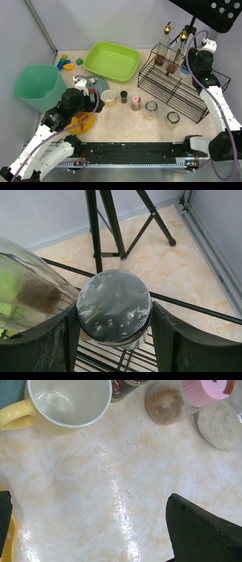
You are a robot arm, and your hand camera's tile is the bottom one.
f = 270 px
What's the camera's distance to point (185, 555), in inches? Approximately 4.9 in
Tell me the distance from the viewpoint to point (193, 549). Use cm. Approximately 11.5 cm
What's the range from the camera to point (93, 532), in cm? Approximately 35.6 cm
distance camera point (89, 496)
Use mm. Approximately 356 mm
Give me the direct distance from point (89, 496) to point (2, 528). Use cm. Approximately 22.6 cm
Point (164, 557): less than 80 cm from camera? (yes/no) Yes
